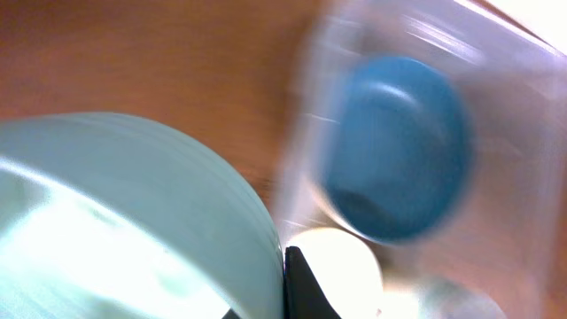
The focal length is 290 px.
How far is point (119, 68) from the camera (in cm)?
30.3
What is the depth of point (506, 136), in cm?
47.3
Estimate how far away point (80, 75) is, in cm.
29.2
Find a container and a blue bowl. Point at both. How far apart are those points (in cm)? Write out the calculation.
Container: at (487, 249), depth ≈ 44.7 cm
Blue bowl: at (394, 181), depth ≈ 36.2 cm
Gap in the image plane ≈ 21.3 cm
Depth gap = 44.7 - 36.2 = 8.5 cm
Distance = √(gap in the image plane² + depth gap²) = √(21.3² + 8.5²) = 22.9 cm
